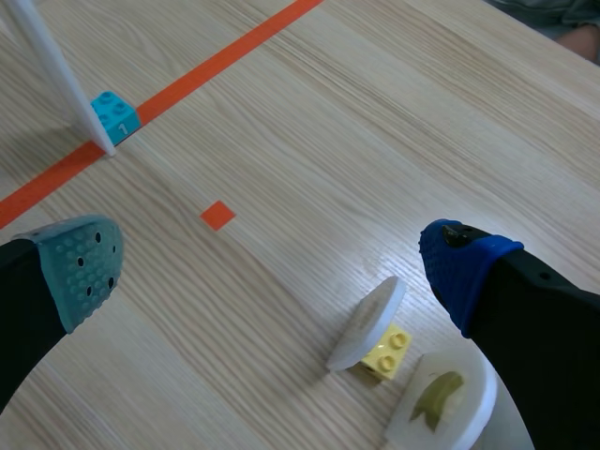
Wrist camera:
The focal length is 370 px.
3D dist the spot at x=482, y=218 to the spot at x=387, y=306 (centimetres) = 16.8
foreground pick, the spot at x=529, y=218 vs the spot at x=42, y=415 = spot at x=42, y=415
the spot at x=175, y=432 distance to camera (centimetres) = 22.2
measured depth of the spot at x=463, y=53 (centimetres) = 37.8
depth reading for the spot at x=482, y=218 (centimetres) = 30.0
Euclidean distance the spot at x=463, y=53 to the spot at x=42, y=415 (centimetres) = 46.5
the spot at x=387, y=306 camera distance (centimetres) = 17.7
